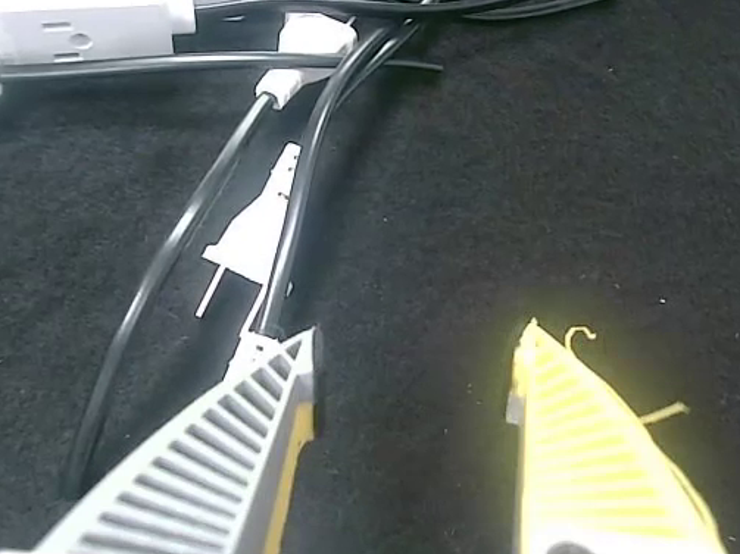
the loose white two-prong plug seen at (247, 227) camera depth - 17 centimetres
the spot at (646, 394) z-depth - 19 centimetres
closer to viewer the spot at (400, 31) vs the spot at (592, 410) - the spot at (592, 410)
